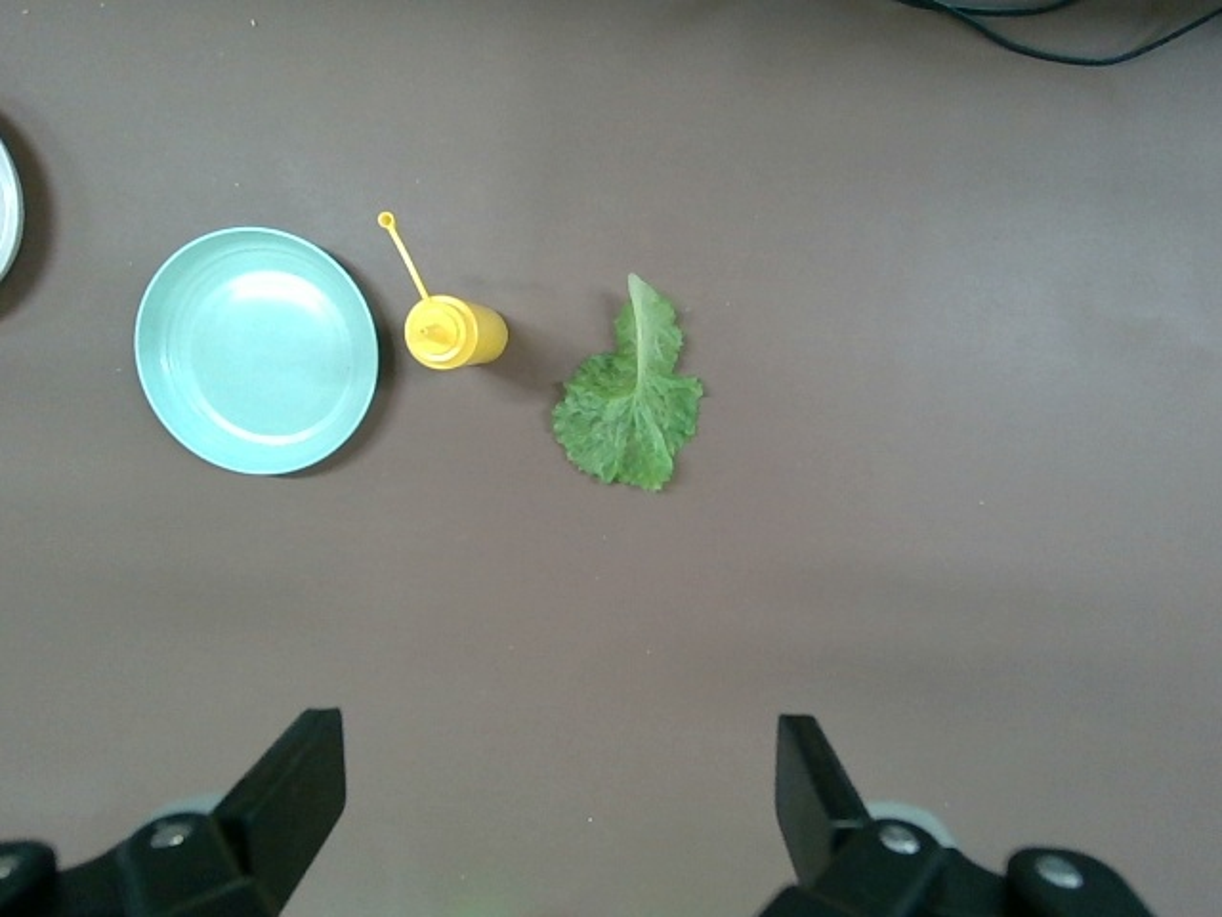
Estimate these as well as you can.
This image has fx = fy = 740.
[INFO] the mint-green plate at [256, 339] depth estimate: 0.61 m
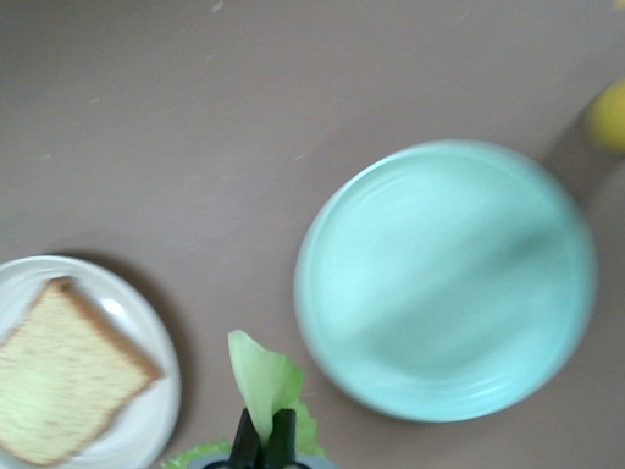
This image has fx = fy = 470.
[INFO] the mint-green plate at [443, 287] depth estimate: 0.35 m
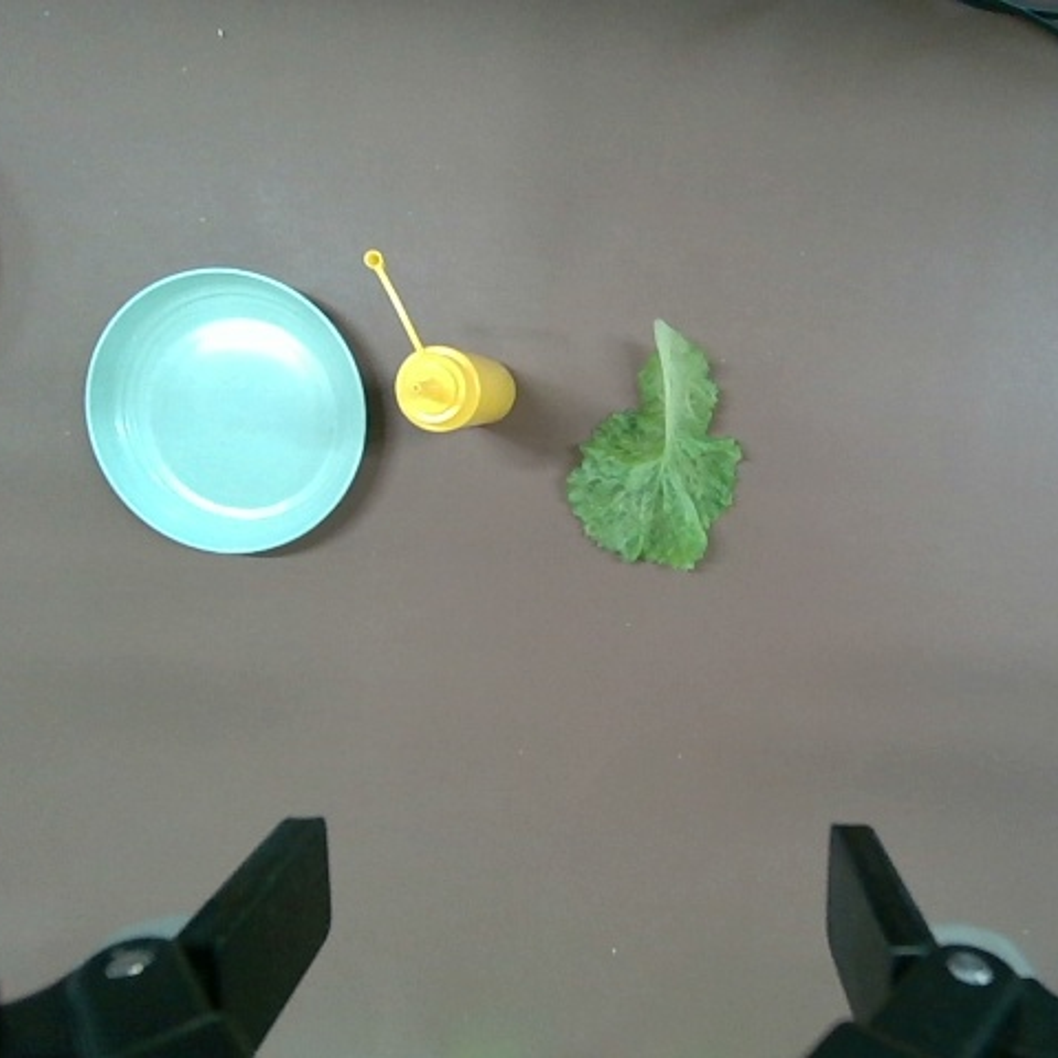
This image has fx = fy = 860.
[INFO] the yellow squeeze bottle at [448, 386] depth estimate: 0.47 m
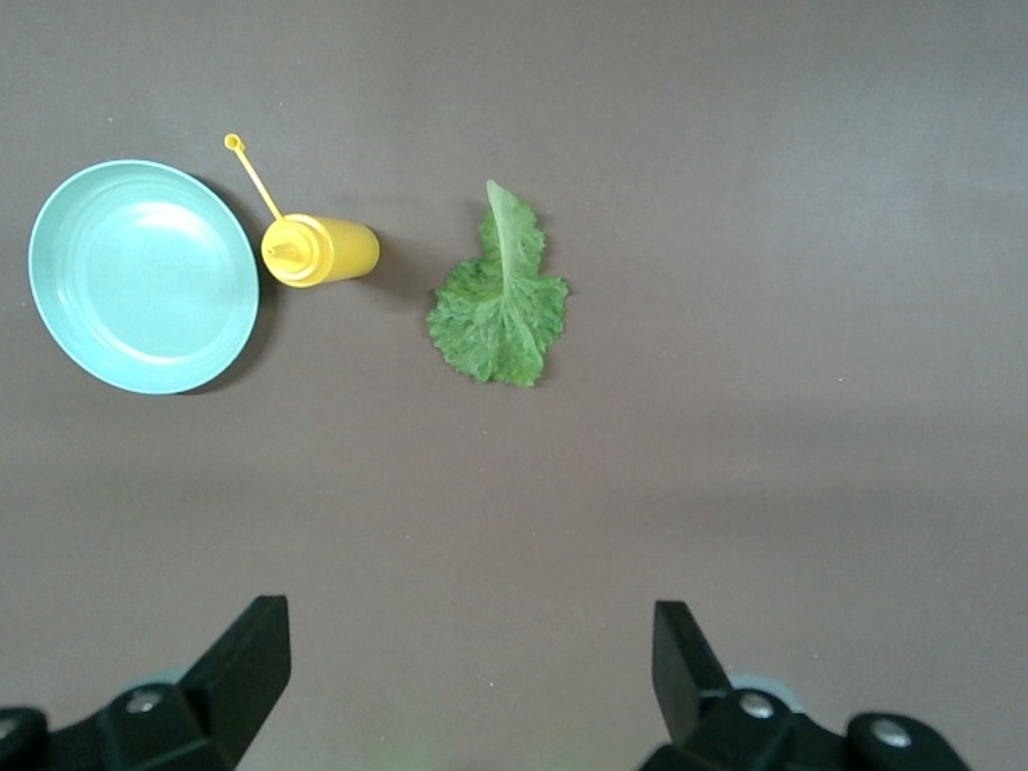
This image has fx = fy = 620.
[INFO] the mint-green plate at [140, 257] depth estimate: 0.54 m
